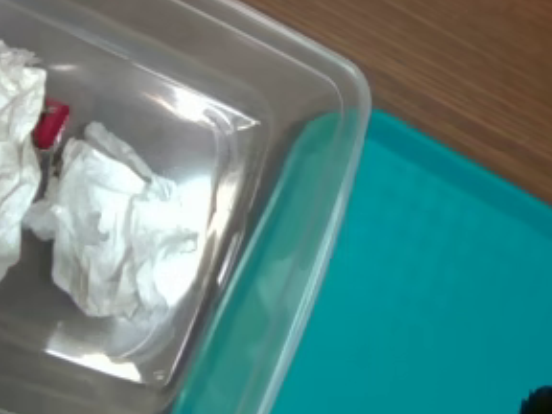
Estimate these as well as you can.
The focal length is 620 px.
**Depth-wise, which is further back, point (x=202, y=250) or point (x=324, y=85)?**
My answer is point (x=202, y=250).

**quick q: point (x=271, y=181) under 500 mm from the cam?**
yes

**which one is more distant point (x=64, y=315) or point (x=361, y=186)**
Point (x=361, y=186) is more distant.

